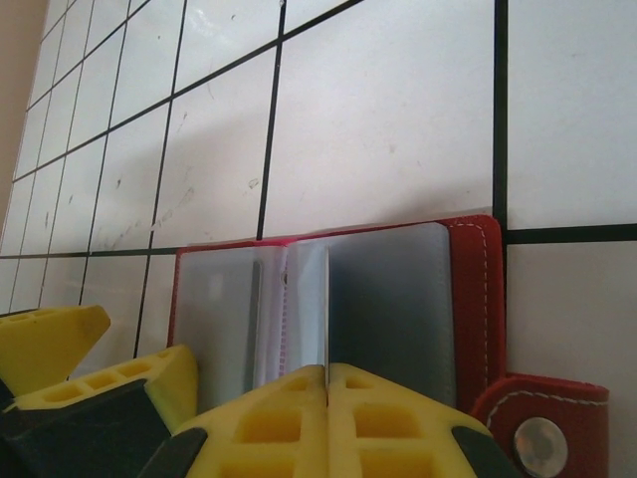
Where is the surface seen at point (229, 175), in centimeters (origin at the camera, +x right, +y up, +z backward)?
(-4.4, 3.3, -19.6)

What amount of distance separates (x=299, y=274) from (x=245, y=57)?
12.8cm

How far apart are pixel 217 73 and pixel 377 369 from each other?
0.18 meters

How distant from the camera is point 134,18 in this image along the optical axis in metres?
0.32

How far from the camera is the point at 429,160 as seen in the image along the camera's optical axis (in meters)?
0.12

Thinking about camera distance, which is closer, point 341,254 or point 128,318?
point 341,254

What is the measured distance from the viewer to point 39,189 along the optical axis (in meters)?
0.42

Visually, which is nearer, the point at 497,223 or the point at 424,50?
the point at 497,223

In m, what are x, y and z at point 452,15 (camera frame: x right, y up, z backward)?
(0.044, 0.075, -0.128)

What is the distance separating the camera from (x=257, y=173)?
18.1 cm

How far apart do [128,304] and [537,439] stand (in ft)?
0.75

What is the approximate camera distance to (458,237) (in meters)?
0.11

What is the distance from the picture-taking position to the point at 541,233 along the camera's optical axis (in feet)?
0.33

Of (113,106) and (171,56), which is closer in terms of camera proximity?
(171,56)

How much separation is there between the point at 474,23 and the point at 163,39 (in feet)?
0.76

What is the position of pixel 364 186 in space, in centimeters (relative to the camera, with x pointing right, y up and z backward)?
(1.7, 2.0, -14.0)

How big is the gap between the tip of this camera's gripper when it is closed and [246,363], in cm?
6.8

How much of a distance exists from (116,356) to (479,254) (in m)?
0.23

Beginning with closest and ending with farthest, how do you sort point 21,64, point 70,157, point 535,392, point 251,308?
point 535,392 < point 251,308 < point 70,157 < point 21,64

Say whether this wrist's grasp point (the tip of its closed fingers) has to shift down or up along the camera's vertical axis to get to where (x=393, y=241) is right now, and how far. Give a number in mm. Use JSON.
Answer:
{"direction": "up", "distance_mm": 35}

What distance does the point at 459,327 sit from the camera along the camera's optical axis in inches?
4.13

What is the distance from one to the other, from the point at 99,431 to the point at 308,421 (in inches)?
3.48

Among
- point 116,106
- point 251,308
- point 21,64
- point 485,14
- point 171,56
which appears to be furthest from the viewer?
point 21,64

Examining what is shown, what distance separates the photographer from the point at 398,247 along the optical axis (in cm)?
11.6

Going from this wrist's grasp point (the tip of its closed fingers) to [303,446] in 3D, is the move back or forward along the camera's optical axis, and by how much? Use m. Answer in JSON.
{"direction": "back", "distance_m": 0.034}

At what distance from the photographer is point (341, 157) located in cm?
14.9

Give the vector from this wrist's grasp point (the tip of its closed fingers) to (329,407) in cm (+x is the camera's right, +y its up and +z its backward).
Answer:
(0.0, 0.5, 2.3)
